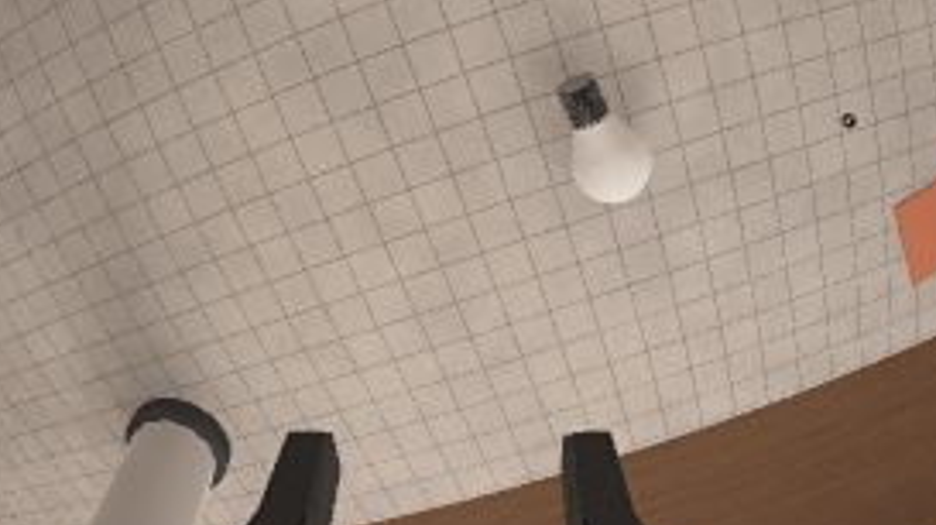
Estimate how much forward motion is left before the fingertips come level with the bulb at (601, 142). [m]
0.267
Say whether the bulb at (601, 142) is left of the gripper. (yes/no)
No.
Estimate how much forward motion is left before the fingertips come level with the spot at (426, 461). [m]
0.262
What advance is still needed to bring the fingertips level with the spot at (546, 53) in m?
0.314
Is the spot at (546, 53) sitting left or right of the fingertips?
right
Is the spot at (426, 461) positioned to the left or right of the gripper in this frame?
left
